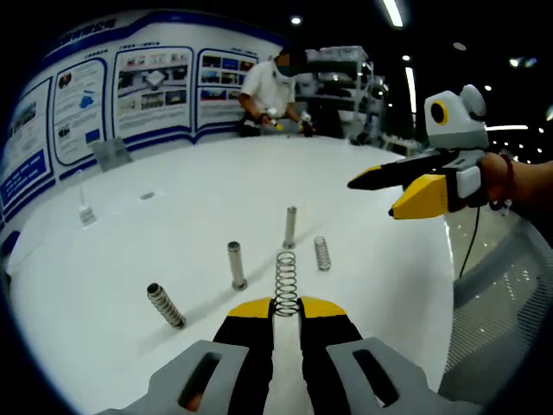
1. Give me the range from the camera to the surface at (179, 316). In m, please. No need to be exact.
Somewhere near 0.13 m.
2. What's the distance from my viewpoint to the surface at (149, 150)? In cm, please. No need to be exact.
About 158 cm.
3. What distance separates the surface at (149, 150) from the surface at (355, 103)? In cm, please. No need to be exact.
They're about 244 cm apart.
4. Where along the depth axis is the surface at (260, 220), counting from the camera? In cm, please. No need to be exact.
30 cm from the camera.
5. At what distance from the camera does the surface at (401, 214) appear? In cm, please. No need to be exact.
10 cm from the camera.
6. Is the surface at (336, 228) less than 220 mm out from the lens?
No
